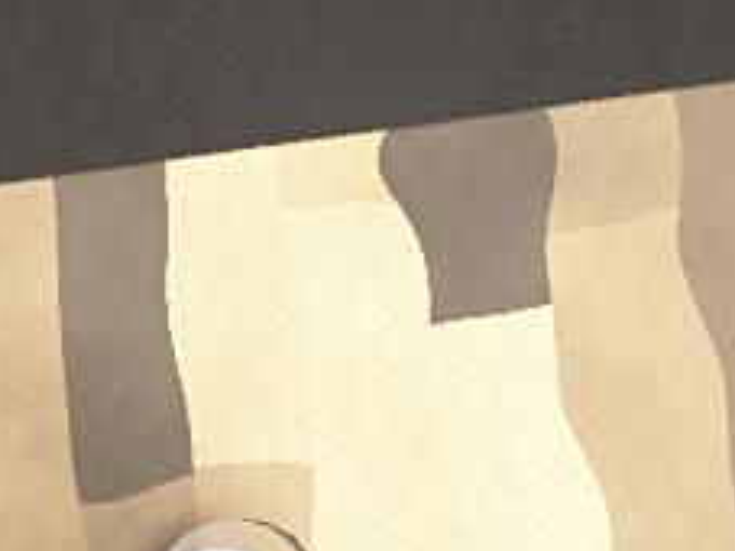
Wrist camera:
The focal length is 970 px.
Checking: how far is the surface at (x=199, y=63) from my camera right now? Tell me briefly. The range from the camera to the surface at (x=199, y=63) is 1189 mm.
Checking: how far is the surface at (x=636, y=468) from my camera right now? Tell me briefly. The range from the camera to the surface at (x=636, y=468) is 333 mm.
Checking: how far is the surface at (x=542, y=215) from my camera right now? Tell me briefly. The range from the camera to the surface at (x=542, y=215) is 353 mm.
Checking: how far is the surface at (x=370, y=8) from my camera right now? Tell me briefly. The range from the camera to the surface at (x=370, y=8) is 1209 mm.
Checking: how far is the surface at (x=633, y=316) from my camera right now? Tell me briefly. The range from the camera to the surface at (x=633, y=316) is 346 mm.
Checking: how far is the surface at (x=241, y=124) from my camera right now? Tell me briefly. The range from the camera to the surface at (x=241, y=124) is 1171 mm.
